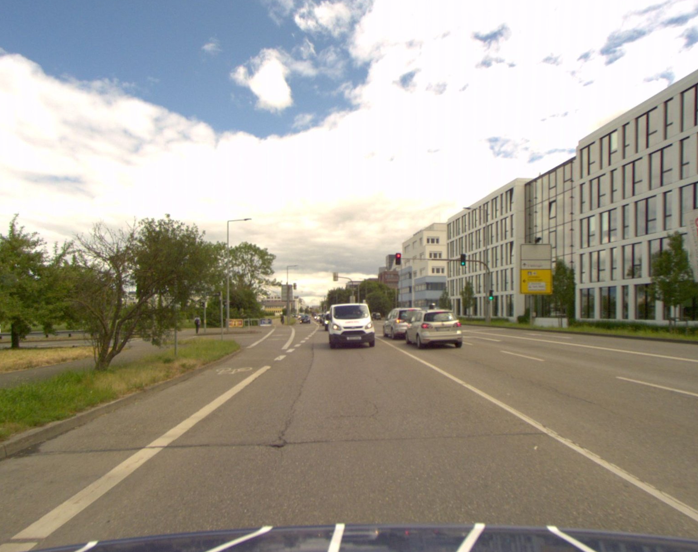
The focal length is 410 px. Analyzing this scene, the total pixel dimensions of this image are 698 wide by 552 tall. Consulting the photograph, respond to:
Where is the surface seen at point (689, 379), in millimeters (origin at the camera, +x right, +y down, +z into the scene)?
(7170, 2214, 8682)

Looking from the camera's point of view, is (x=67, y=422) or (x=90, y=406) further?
(x=90, y=406)

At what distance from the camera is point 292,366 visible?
1299 cm

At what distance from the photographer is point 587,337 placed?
67.2ft

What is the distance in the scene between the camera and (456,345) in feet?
53.8

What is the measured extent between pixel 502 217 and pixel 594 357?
49634 millimetres

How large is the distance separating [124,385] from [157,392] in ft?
2.21

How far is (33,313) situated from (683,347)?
25117mm

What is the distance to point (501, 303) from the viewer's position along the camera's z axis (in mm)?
58353

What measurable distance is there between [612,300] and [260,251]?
152ft

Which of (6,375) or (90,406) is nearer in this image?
(90,406)

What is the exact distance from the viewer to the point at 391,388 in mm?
8611

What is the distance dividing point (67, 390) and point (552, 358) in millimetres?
12889

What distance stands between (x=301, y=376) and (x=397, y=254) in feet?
80.4

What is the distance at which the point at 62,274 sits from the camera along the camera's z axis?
66.5 ft

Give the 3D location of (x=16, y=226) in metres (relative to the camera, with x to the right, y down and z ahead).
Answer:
(-17.37, -2.51, 21.49)

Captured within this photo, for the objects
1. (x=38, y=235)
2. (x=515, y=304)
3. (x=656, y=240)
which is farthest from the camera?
(x=515, y=304)

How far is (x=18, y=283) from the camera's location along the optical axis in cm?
1828

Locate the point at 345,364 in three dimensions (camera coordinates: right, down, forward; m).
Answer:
(-0.14, 2.85, 12.93)

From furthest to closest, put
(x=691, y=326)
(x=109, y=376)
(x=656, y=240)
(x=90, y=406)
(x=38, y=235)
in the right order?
(x=656, y=240) > (x=691, y=326) > (x=38, y=235) > (x=109, y=376) > (x=90, y=406)

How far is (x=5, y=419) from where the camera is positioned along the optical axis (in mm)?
5375

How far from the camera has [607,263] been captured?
3892 cm

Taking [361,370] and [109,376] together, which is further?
[361,370]
